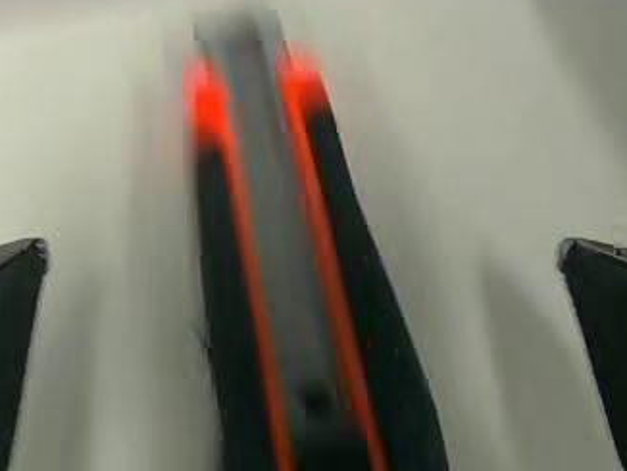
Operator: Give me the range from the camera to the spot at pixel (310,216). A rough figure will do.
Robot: 126 mm.
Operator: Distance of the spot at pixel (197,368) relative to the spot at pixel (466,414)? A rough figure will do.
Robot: 45 mm.
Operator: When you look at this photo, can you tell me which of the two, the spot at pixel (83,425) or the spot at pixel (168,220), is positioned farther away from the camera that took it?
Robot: The spot at pixel (168,220).
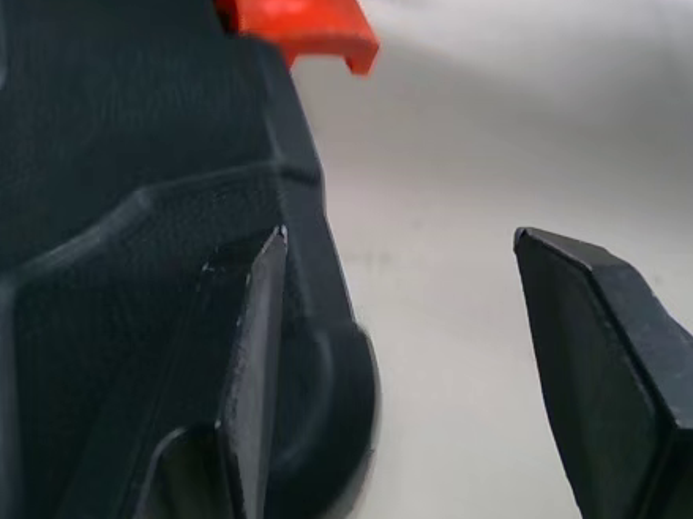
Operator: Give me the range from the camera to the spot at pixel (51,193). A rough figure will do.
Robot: 102 mm.
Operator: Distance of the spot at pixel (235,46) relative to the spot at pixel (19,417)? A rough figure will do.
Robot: 79 mm.
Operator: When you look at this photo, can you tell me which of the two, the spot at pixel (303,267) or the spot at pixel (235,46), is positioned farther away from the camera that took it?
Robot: The spot at pixel (235,46).
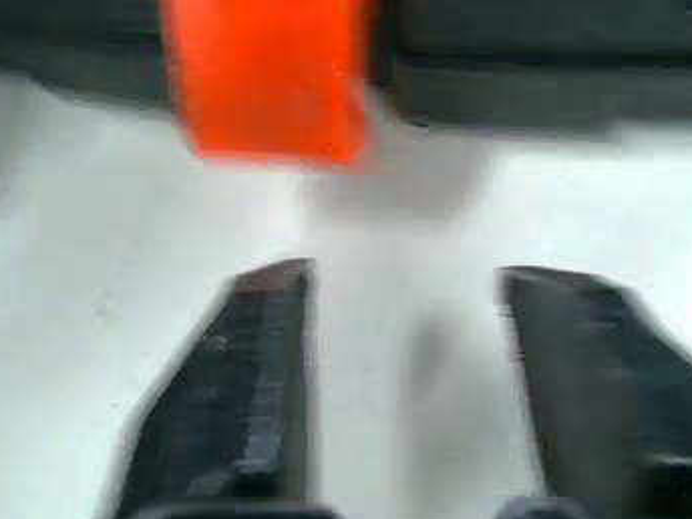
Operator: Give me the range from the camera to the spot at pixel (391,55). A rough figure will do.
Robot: 133 mm.
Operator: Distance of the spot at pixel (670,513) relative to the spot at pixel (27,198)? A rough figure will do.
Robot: 129 mm.
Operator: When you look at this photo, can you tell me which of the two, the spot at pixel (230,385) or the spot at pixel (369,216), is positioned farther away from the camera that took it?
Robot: The spot at pixel (369,216).
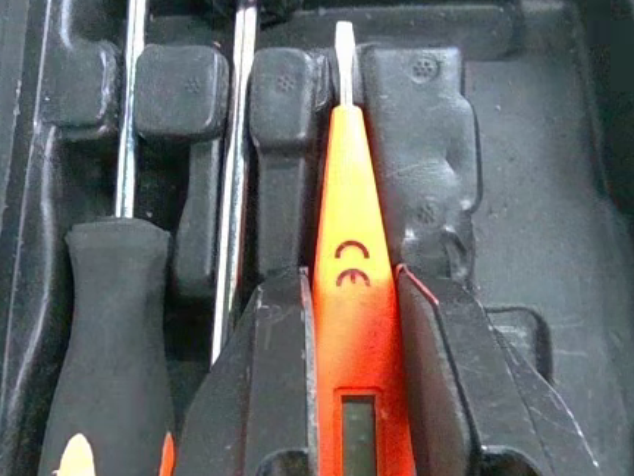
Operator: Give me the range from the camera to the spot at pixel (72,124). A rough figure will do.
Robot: 107 mm.
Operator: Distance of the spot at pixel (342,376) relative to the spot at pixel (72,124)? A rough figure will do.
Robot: 67 mm.
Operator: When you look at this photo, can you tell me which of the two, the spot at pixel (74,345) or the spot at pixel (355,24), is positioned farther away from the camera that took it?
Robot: The spot at pixel (355,24).
